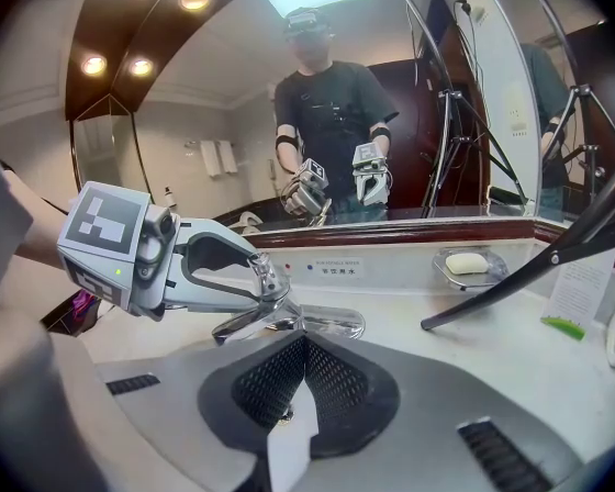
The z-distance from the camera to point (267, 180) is 186.2cm.
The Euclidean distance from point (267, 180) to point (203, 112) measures 107.0cm.
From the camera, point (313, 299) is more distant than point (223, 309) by 17.5cm.
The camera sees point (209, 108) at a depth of 135.3cm.
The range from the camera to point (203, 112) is 131.3cm.
